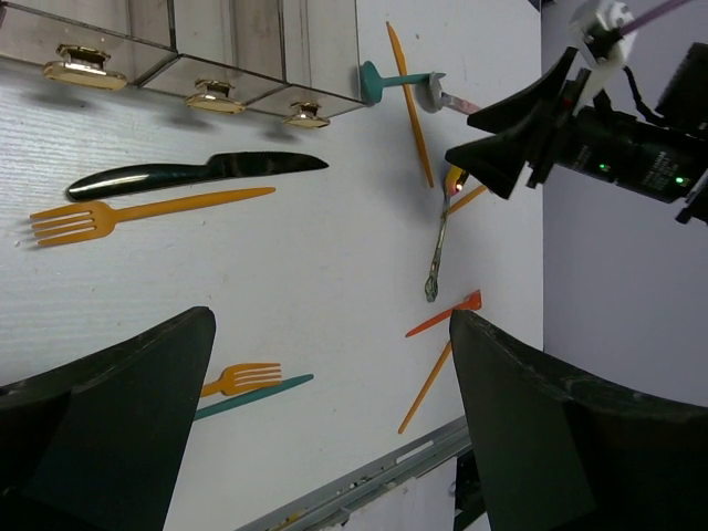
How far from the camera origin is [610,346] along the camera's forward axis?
2.597ft

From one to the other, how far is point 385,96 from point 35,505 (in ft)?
1.540

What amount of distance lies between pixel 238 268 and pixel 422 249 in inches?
9.92

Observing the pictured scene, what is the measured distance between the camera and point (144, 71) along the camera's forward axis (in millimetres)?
261

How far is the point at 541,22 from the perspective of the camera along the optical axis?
848 millimetres

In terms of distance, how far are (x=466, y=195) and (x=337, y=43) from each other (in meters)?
0.299

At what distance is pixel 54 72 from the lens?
0.745 feet

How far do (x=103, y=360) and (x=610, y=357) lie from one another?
2.931 ft

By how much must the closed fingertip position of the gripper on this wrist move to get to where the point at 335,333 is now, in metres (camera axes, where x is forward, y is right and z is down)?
(0.273, -0.004, 0.045)

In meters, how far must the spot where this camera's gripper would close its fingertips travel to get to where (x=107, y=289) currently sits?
0.195

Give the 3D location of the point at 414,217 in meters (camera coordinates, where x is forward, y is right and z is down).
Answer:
(0.511, 0.080, -0.061)

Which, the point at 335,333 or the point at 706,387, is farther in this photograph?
the point at 706,387

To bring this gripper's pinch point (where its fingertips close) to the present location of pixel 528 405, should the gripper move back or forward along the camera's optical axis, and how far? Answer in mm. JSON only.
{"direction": "back", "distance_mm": 64}

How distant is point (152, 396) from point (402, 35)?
0.498 metres

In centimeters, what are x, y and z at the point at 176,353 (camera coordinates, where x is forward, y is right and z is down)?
(12.0, -4.7, 2.3)

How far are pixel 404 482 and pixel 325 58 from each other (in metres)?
0.454

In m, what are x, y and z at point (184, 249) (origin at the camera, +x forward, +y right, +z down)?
(0.313, -0.117, -0.015)

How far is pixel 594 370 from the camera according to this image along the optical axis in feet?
2.661

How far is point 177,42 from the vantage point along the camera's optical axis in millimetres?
306

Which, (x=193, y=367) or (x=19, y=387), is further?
(x=193, y=367)

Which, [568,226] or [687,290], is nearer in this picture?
[687,290]

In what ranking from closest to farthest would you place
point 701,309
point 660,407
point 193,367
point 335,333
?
point 660,407 < point 193,367 < point 335,333 < point 701,309

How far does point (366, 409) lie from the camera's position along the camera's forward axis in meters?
0.456

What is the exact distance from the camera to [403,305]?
49.7 cm

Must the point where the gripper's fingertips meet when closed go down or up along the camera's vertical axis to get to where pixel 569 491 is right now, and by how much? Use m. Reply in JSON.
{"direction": "down", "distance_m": 0.020}

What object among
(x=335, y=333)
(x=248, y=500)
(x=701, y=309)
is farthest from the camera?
(x=701, y=309)

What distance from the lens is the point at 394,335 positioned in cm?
48.7
